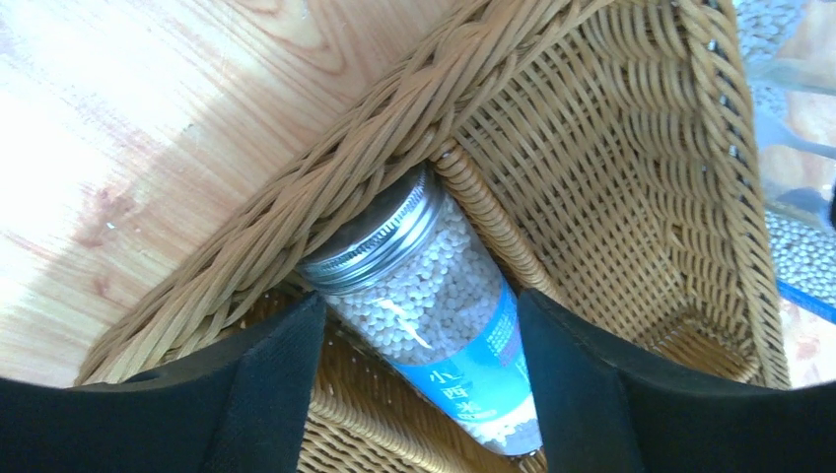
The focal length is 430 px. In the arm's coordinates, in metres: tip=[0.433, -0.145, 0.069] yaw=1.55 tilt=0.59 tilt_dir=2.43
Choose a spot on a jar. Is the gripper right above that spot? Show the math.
Jar: at (404, 275)
Spot straight below the gripper: (423, 293)
Offset right in the image ≈ -0.009 m
Offset up in the image ≈ 0.013 m
Image right, in the arm's axes = (cos(yaw), sin(yaw)) = (cos(1.55), sin(1.55)) = (0.021, 1.000)
Image up, in the arm's axes = (-sin(yaw), cos(yaw)) = (-1.000, 0.021)
Move = offset right * image right + offset up * image up = -0.009 * (0.021, 1.000) + 0.013 * (-1.000, 0.021) = (-0.013, -0.009) m
Goal = tip + move = (0.433, -0.145) + (-0.013, -0.009) = (0.420, -0.154) m
Length of the move = sqrt((-0.013)^2 + (-0.009)^2) = 0.016 m
Lined up (within 0.02 m)? 0.016 < 0.02, so yes
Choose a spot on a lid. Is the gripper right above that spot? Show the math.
Lid: at (379, 236)
Spot straight below the gripper: (423, 293)
Offset right in the image ≈ -0.018 m
Offset up in the image ≈ 0.029 m
Image right, in the arm's axes = (cos(yaw), sin(yaw)) = (cos(1.55), sin(1.55)) = (0.021, 1.000)
Image up, in the arm's axes = (-sin(yaw), cos(yaw)) = (-1.000, 0.021)
Move = offset right * image right + offset up * image up = -0.018 * (0.021, 1.000) + 0.029 * (-1.000, 0.021) = (-0.029, -0.017) m
Goal = tip + move = (0.433, -0.145) + (-0.029, -0.017) = (0.404, -0.162) m
Length of the move = sqrt((-0.029)^2 + (-0.017)^2) = 0.034 m
Lined up (within 0.02 m)? 0.034 >= 0.02, so no
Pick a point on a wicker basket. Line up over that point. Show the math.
Wicker basket: at (570, 103)
Spot straight below the gripper: (423, 293)
Offset right in the image ≈ 0.090 m
Offset up in the image ≈ 0.056 m
Image right, in the arm's axes = (cos(yaw), sin(yaw)) = (cos(1.55), sin(1.55)) = (0.021, 1.000)
Image up, in the arm's axes = (-sin(yaw), cos(yaw)) = (-1.000, 0.021)
Move = offset right * image right + offset up * image up = 0.090 * (0.021, 1.000) + 0.056 * (-1.000, 0.021) = (-0.054, 0.091) m
Goal = tip + move = (0.433, -0.145) + (-0.054, 0.091) = (0.379, -0.054) m
Length of the move = sqrt((-0.054)^2 + 0.091^2) = 0.106 m
Already lined up (within 0.02 m)? 0.106 >= 0.02, so no
